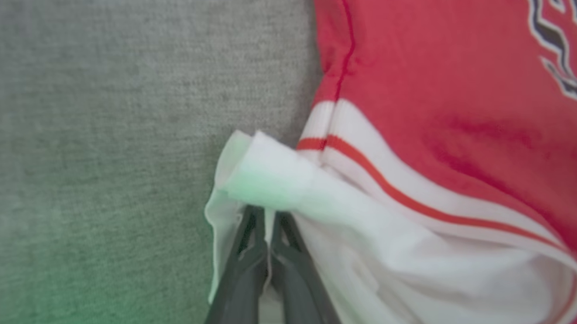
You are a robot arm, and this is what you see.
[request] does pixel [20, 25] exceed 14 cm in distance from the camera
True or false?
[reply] False
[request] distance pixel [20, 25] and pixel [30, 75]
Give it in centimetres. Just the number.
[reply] 1.2
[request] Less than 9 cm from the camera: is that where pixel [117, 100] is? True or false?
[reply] True
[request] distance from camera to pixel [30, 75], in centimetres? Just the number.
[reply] 6.3
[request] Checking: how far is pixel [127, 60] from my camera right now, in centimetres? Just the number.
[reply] 6.9
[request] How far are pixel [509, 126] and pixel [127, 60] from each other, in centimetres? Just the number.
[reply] 16.1
